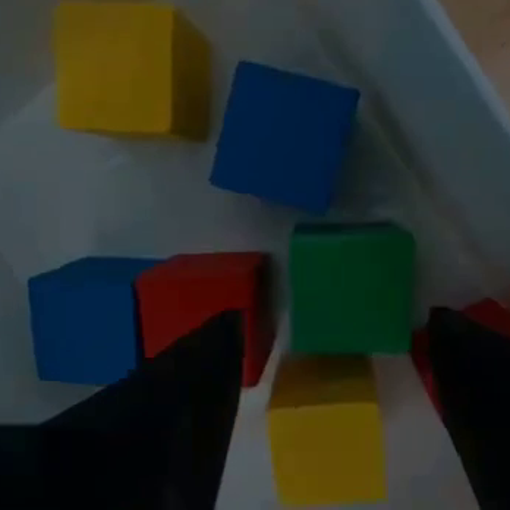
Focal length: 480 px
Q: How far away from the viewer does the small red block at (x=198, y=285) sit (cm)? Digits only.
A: 12.4
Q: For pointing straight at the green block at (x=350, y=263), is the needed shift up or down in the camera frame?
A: up
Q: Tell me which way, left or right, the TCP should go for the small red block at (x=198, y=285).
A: left
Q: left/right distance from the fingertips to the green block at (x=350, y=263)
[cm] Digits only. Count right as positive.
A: 0.3
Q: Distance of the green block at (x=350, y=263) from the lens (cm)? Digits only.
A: 11.9
